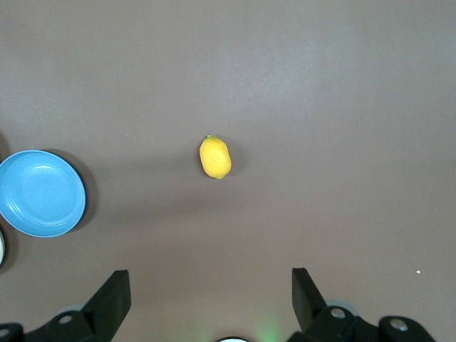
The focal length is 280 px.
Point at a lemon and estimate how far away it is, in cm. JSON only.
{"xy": [216, 160], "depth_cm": 54.8}
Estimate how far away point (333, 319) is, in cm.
10.1
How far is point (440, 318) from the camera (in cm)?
69.2
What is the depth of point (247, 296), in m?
0.677
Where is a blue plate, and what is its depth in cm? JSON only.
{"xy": [41, 189], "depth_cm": 60.8}
